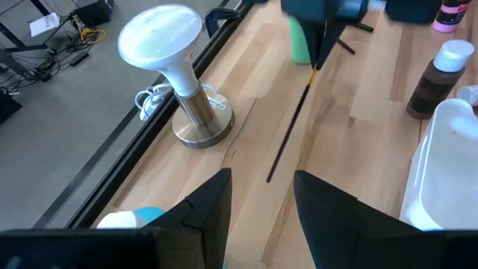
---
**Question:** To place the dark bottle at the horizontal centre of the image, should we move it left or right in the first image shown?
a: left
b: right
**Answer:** a: left

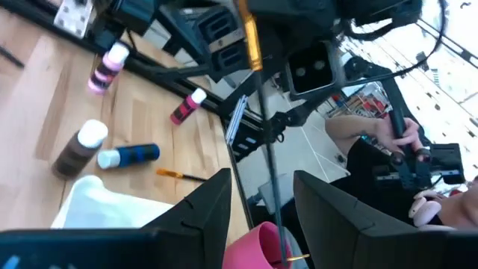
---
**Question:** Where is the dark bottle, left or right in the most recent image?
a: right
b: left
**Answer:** b: left

